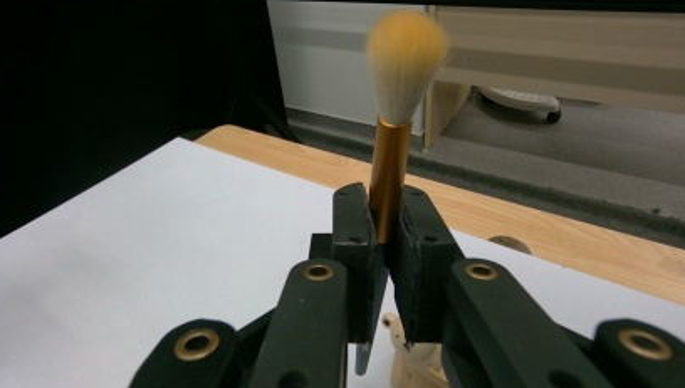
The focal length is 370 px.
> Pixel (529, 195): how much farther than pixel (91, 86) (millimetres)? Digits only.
295
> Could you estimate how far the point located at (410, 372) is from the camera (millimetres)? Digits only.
224
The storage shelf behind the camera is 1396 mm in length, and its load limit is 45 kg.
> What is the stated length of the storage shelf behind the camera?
The stated length of the storage shelf is 1396 mm.
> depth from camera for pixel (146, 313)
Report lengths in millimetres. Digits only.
353
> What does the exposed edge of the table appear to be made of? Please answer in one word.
Wood
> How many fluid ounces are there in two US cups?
16 US fluid ounces
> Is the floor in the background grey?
Yes, the floor in the background is grey.
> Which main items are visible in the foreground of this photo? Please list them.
Brush, black gripper, white sheet
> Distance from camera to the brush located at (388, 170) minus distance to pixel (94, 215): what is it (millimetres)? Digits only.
-395
